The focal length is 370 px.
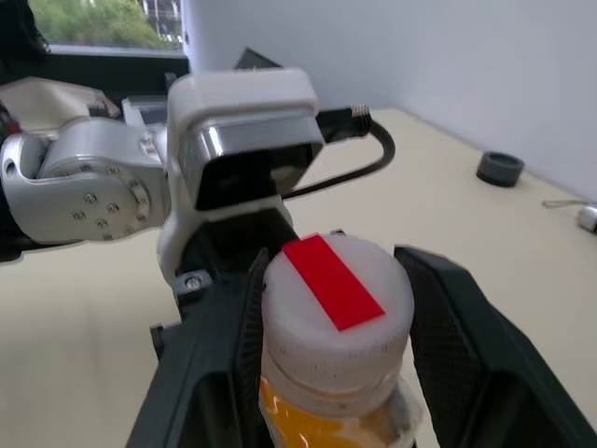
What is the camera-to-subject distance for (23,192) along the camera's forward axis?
7.37 inches

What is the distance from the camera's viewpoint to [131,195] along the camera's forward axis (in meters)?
0.204

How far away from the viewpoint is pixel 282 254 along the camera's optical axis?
10.1cm

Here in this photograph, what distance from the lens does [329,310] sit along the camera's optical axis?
0.283ft

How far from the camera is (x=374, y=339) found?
80 mm

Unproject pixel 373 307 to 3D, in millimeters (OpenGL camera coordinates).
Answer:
(19, -20, -86)

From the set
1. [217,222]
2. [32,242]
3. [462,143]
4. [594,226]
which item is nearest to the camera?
[217,222]

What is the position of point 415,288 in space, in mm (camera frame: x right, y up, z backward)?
(29, -16, -87)

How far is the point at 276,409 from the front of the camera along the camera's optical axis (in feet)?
0.329

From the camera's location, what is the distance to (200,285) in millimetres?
139

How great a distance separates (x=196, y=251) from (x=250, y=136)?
0.065 meters

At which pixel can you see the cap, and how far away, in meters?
(335,302), 0.088 meters

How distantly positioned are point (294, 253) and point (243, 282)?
2.6cm

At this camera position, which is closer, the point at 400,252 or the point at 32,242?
the point at 400,252

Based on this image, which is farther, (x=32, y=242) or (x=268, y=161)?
(x=32, y=242)

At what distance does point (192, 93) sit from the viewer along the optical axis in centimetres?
11.6

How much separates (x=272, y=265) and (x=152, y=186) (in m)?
0.133
